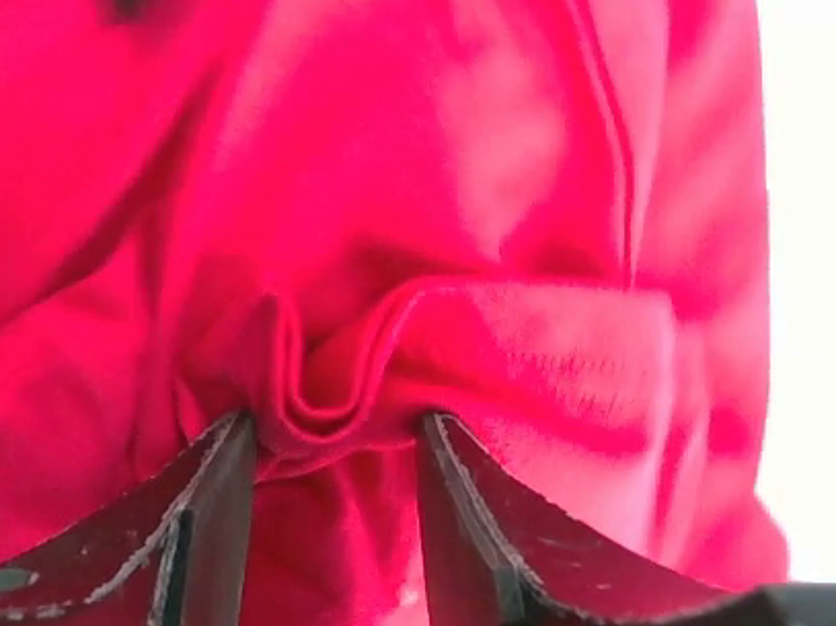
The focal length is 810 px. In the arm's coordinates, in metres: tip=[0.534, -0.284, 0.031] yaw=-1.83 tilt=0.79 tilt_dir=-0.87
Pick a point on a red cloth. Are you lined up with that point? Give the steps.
Red cloth: pixel (415, 157)
Where the gripper would land, going straight down: (329, 423)
Error right in the image: about 0.018 m
Error up in the image: about 0.047 m
Image right, in the arm's axes = (cos(yaw), sin(yaw)) = (cos(-1.83), sin(-1.83)) = (-0.256, -0.967)
Image up, in the arm's axes = (-sin(yaw), cos(yaw)) = (0.967, -0.256)
Move = error right * image right + error up * image up = 0.018 * (-0.256, -0.967) + 0.047 * (0.967, -0.256) = (0.041, -0.029) m
Target = tip + move = (0.534, -0.284) + (0.041, -0.029) = (0.575, -0.313) m
Length of the move = sqrt(0.041^2 + (-0.029)^2) = 0.050 m
Lined up (within 0.02 m)? 0.050 >= 0.02, so no
